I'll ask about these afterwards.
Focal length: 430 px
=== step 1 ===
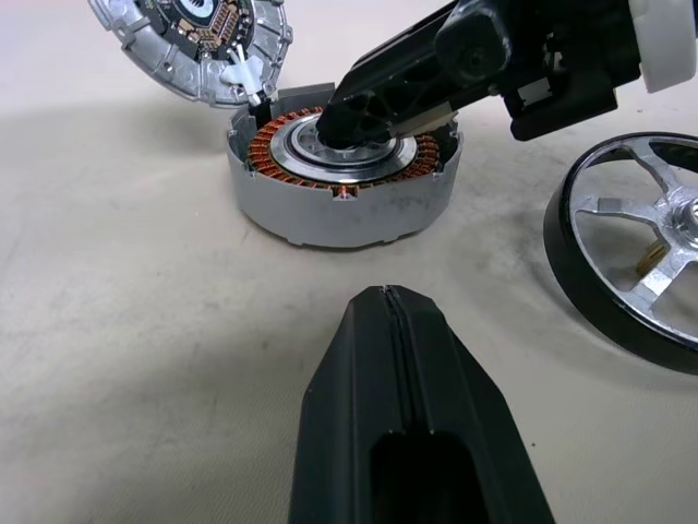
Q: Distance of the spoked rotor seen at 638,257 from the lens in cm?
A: ~16.1 cm.
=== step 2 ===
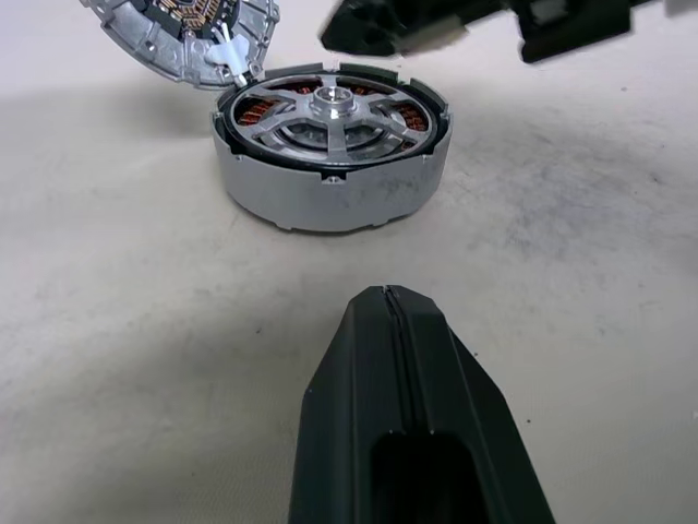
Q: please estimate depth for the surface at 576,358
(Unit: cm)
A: ~12.7 cm.
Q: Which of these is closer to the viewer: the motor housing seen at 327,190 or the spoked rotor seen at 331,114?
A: The motor housing.
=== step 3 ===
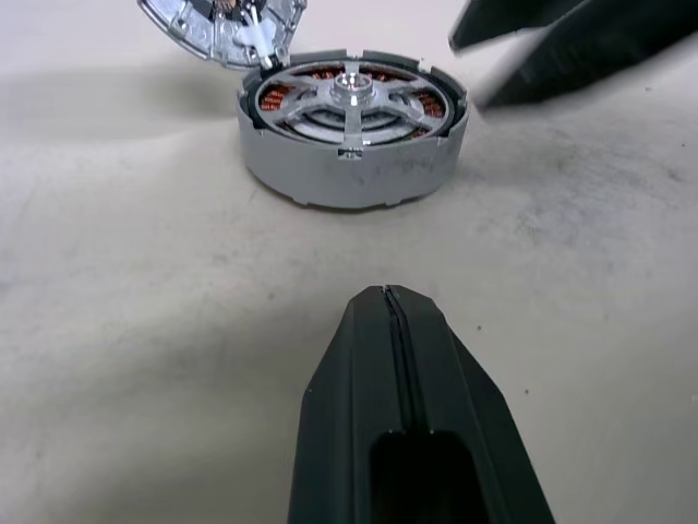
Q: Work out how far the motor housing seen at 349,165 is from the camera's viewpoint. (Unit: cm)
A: ~14.9 cm.
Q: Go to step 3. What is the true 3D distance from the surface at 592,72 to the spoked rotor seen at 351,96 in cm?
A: ~9.7 cm.
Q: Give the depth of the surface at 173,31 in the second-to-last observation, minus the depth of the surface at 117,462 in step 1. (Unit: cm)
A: 6.2 cm.
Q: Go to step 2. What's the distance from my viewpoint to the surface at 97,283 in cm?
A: ~14.2 cm.
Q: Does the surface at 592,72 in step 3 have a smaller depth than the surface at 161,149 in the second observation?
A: Yep.
